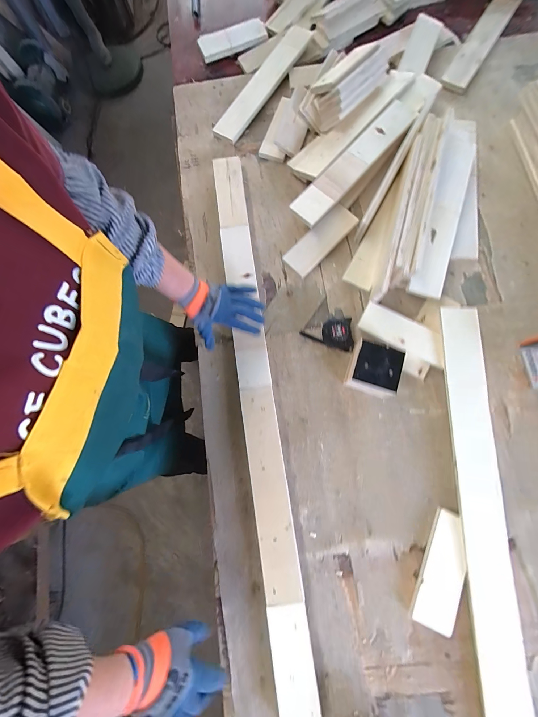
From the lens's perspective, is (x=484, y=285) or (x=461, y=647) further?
(x=484, y=285)

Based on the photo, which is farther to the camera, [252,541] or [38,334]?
[252,541]

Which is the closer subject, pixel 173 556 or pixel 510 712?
pixel 510 712

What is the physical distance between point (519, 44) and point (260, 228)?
0.741 metres

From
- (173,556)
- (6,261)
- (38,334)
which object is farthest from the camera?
(173,556)

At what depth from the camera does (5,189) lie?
6.87 inches

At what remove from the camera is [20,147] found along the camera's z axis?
188mm

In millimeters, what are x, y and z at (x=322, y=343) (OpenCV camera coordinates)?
(122, -34, 615)

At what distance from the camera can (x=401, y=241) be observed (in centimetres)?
54.6

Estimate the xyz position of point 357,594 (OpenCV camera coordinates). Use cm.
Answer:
(16.9, 45.3, 51.3)

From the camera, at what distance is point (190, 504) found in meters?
1.142

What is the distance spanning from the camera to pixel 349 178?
619mm

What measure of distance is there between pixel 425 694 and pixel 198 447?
30.47 inches

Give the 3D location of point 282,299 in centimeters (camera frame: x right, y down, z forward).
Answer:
(3.3, -14.3, 64.7)

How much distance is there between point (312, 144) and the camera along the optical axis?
660 mm

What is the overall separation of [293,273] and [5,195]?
1.766 feet

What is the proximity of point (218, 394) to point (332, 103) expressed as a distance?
0.718 metres

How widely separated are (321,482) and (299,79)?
3.399 feet

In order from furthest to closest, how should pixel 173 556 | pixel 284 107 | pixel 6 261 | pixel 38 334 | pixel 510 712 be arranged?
pixel 173 556 → pixel 284 107 → pixel 510 712 → pixel 38 334 → pixel 6 261

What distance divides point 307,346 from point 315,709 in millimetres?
645

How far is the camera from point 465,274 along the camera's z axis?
61.9 centimetres

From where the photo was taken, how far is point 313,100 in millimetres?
665

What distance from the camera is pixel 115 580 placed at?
3.557 ft
